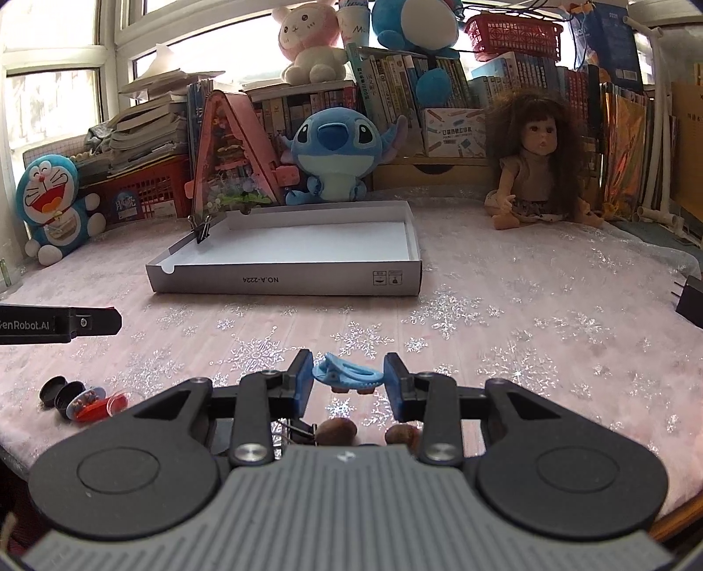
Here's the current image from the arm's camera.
(1) Say which is more distant from the camera: the blue clip @ (x=347, y=374) or pixel (x=453, y=327).
Solution: Pixel (x=453, y=327)
(2) Which has more distance from the camera: pixel (x=306, y=298) or pixel (x=80, y=244)?
Solution: Pixel (x=80, y=244)
(3) Determine the additional camera distance of pixel (x=139, y=227) over pixel (x=290, y=259). Report lengths in m.
Solution: Around 0.19 m
(4) Is pixel (x=493, y=261) nearer than 0.2 m to the camera or not?
Solution: No
(5) Guess how far pixel (x=307, y=253) is from the lens. Report lengths in m.
Solution: Around 0.41 m
(6) How far apart, point to point, are pixel (x=290, y=259) and the blue clip @ (x=347, y=374) (m)?
Solution: Around 0.28 m
(7) Estimate, in the real 3D scene, the distance from pixel (x=493, y=261) to pixel (x=306, y=298). Report lengths in m.
Solution: Around 0.22 m
